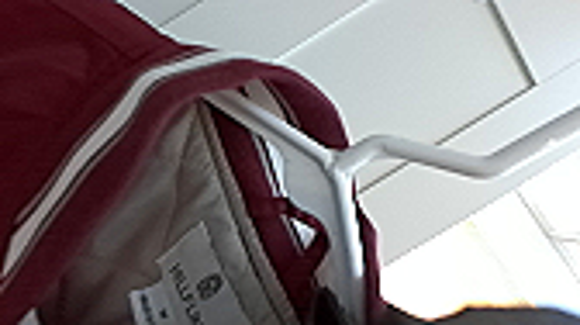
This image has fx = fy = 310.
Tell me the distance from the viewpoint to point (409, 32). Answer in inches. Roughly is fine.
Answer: About 14in.
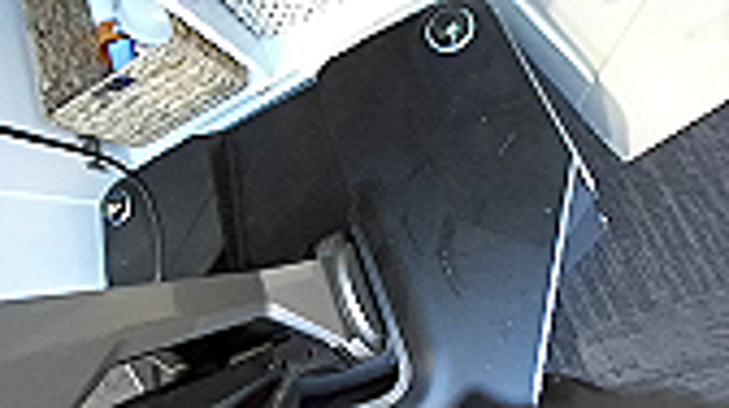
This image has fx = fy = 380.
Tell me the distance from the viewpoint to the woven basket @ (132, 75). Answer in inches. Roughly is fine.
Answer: About 24in.
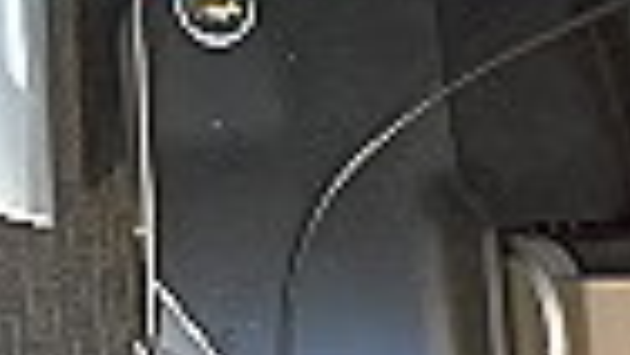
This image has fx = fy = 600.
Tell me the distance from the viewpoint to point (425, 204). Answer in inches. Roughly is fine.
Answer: About 17in.
